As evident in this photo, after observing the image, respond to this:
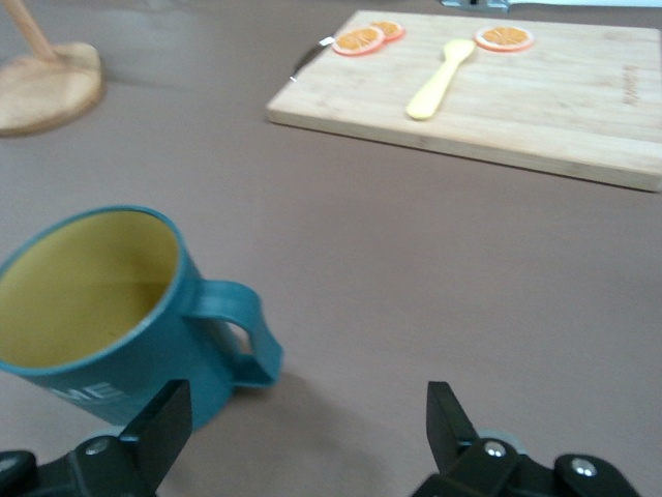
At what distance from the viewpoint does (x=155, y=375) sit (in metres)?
0.160

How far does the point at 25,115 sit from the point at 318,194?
1.185ft

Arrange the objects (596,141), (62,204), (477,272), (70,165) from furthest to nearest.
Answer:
(70,165) > (62,204) > (596,141) > (477,272)

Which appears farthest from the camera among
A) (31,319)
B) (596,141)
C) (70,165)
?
(70,165)

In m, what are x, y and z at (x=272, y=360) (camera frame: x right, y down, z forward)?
(-0.031, 0.054, 0.201)

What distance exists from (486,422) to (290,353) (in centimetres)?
11.1

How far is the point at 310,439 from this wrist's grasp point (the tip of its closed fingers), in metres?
0.051

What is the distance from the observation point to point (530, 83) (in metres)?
0.363

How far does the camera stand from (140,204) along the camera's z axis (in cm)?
33.6

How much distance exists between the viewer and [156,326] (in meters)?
0.146

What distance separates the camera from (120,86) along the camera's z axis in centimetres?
48.1

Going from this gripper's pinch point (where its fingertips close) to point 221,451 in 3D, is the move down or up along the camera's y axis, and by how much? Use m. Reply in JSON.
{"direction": "down", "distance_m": 0.040}

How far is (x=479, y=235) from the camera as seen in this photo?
27.7 cm

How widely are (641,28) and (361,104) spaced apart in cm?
30.4

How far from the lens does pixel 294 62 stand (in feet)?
1.549

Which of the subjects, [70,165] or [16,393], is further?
[70,165]

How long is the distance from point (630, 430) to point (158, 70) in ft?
1.861

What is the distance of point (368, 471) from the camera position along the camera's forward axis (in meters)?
0.191

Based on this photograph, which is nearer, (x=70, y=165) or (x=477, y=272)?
(x=477, y=272)

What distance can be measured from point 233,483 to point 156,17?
2.242ft

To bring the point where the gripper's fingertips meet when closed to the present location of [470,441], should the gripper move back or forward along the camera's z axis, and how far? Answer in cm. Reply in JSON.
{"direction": "back", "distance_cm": 5.1}

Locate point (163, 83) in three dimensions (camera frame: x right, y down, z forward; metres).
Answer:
(-0.202, -0.201, 0.473)

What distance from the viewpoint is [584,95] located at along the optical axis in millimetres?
342

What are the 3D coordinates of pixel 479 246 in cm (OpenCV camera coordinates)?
(9.8, -0.4, 27.0)

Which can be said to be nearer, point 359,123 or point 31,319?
point 31,319

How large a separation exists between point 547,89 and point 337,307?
0.913 feet

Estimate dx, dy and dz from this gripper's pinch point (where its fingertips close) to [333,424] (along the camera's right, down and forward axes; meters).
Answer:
(0.010, 0.026, 0.043)
